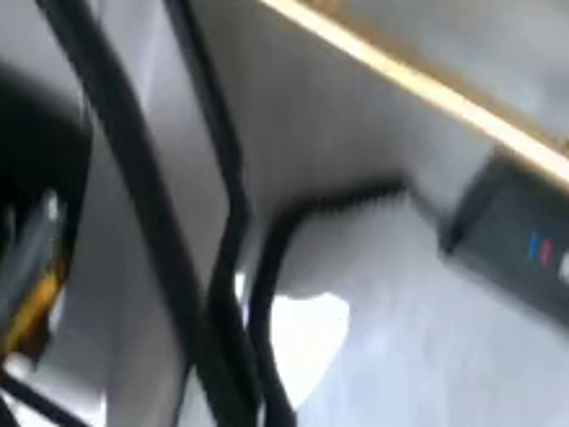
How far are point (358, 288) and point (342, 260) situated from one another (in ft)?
0.093

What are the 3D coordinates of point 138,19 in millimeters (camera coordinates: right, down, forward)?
(-83, -108, 465)

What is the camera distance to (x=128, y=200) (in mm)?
476

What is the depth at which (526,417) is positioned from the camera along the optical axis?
74.6 cm

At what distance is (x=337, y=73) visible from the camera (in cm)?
68.7

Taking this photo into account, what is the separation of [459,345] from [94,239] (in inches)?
14.81

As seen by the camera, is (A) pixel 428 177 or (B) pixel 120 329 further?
(A) pixel 428 177

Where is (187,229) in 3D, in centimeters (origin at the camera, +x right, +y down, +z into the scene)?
(-5.8, 0.9, 48.8)

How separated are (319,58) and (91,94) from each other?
26.8cm

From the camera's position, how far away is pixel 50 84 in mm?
480

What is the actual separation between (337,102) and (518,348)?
260mm

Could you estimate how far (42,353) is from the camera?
0.511 meters

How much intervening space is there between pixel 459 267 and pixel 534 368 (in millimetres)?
122

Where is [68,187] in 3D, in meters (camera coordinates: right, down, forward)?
(-0.132, -0.015, 0.501)

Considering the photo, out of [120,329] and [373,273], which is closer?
[120,329]

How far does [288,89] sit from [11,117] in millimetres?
264

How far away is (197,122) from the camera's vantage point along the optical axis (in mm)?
480

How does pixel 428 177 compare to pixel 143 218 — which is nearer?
pixel 143 218

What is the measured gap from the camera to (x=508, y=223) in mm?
679

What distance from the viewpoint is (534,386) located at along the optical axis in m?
0.741

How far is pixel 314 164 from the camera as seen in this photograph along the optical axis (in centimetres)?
70.7
